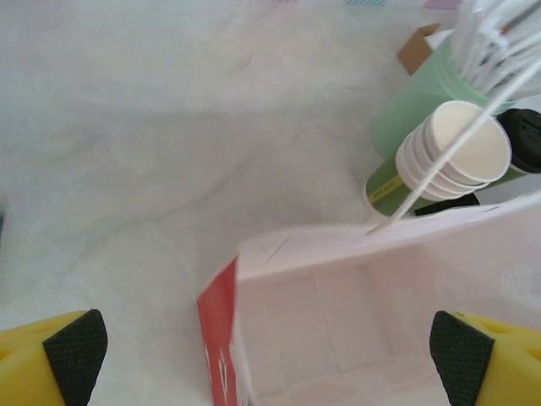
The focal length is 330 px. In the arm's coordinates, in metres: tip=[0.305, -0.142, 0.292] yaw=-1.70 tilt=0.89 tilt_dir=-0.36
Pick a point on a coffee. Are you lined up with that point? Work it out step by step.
Coffee: at (523, 138)
Where the gripper would land if it went straight down: (194, 341)
Offset right in the picture: about 0.355 m
Offset up in the picture: about 0.217 m
Picture right, in the arm's axes = (cos(yaw), sin(yaw)) = (cos(-1.70), sin(-1.70)) = (-0.129, -0.992)
Picture up, in the arm's axes = (-sin(yaw), cos(yaw)) = (0.992, -0.129)
Move = offset right * picture right + offset up * picture up = 0.355 * (-0.129, -0.992) + 0.217 * (0.992, -0.129) = (0.169, -0.380) m
New position = tip + move = (0.305, -0.142) + (0.169, -0.380) = (0.474, -0.522) m
Length of the move = sqrt(0.169^2 + (-0.380)^2) = 0.416 m
Lined up (within 0.02 m)? 0.416 >= 0.02, so no
